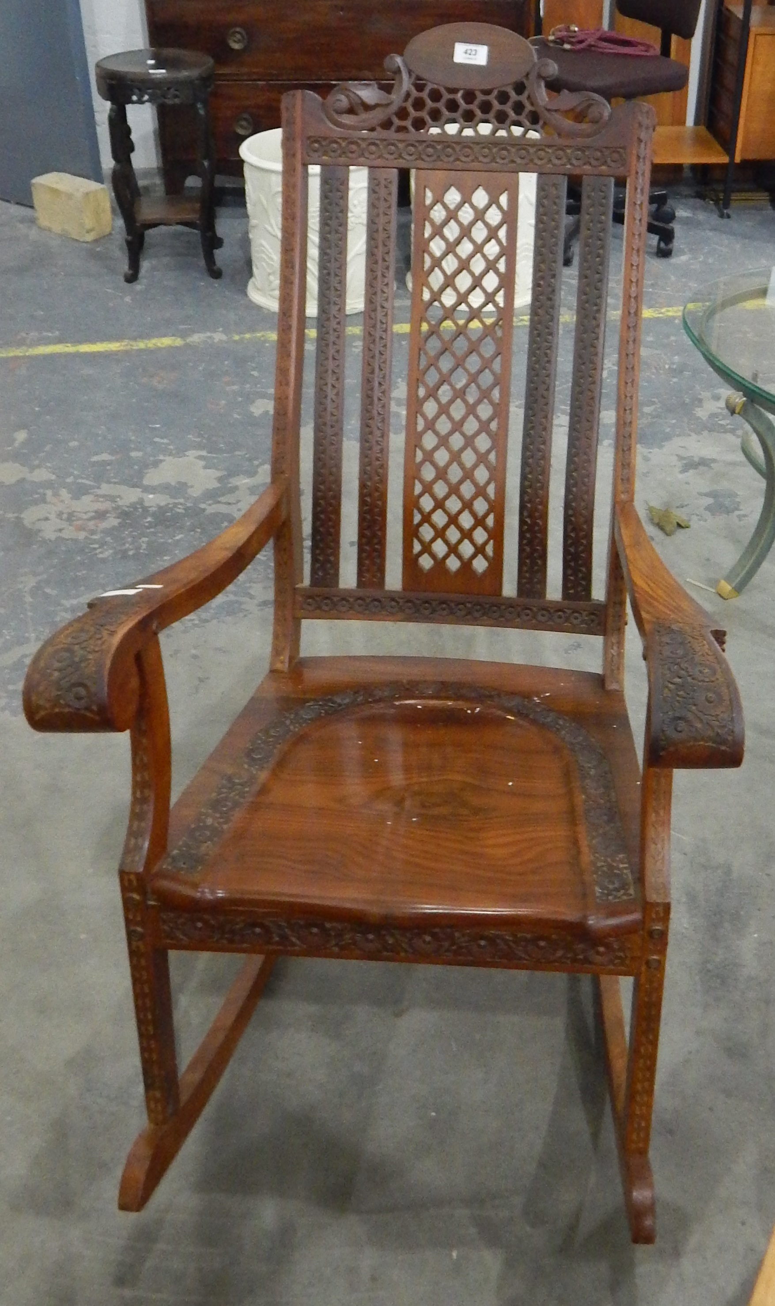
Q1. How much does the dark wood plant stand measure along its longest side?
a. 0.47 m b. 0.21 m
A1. a

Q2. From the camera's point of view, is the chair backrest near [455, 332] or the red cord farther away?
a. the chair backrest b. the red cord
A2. b

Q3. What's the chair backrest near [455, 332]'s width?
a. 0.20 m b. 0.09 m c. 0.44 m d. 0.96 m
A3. c

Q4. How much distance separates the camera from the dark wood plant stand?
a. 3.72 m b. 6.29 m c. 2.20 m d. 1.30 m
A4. a

